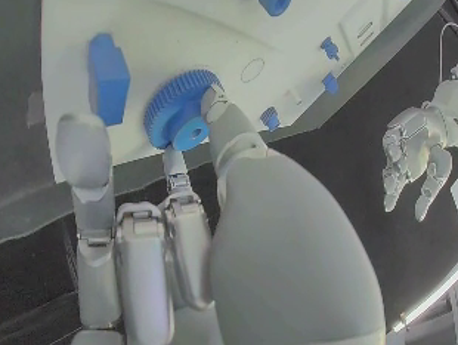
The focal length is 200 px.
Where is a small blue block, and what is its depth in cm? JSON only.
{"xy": [107, 76], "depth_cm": 5.9}
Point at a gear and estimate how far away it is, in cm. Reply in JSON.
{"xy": [183, 110], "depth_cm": 11.9}
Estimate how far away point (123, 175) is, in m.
0.177
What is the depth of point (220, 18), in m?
0.087
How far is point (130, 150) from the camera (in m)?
0.143
